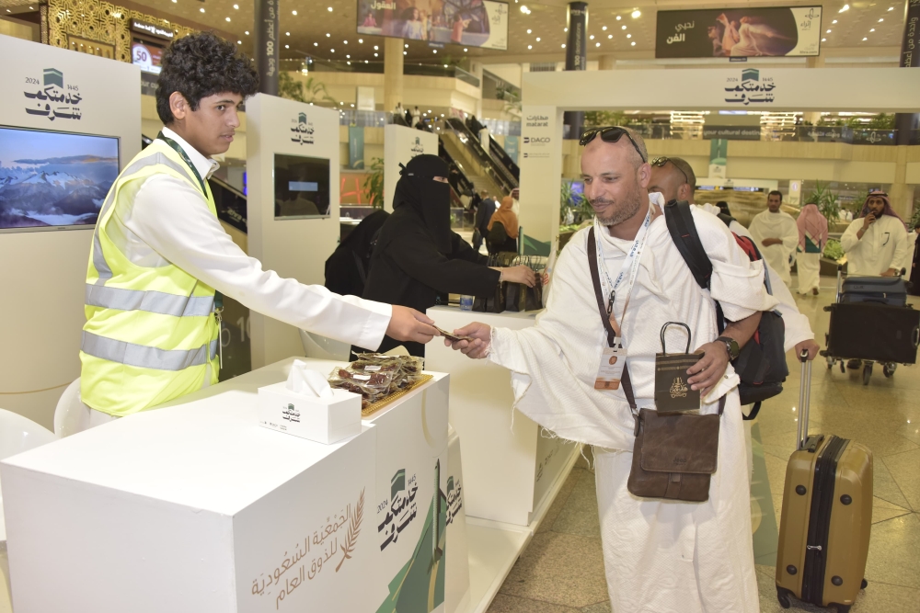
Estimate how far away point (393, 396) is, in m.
1.84
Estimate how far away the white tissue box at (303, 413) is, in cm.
153.5
